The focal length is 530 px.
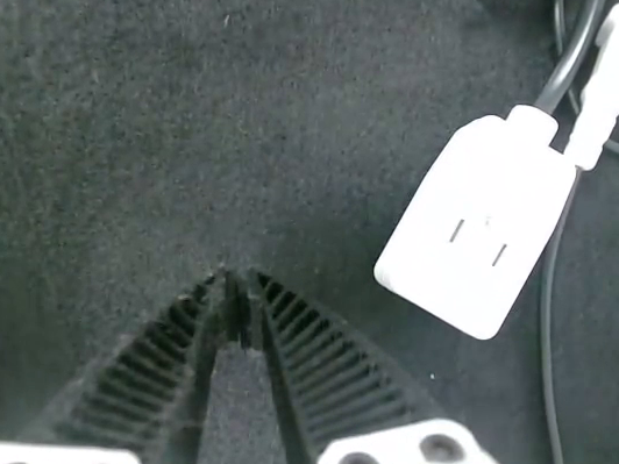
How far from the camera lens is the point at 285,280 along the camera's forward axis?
145mm

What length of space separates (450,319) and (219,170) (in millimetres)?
70

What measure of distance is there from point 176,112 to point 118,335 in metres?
0.063

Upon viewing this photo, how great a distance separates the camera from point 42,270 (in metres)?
0.140

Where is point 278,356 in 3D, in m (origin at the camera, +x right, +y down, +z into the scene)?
(-0.006, 0.024, 0.105)

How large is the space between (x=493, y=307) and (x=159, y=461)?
8.4 cm

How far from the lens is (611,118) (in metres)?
0.136

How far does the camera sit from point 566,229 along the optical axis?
15.1 cm

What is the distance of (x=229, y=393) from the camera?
0.146 metres

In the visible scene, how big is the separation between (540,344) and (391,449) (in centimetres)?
8.8

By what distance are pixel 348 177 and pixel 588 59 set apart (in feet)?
0.229

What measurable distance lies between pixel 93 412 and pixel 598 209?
0.448 feet

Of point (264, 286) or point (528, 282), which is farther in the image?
point (528, 282)

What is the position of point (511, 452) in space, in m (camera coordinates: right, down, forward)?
(0.056, 0.062, 0.154)

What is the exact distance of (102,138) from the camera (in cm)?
13.8

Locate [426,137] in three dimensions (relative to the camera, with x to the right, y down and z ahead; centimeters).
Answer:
(3.2, -2.6, 14.6)

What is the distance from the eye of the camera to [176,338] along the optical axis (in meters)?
0.107

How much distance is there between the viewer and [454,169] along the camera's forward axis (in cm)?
13.6

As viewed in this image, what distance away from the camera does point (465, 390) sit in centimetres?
15.2

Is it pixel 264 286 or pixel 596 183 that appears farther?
pixel 596 183
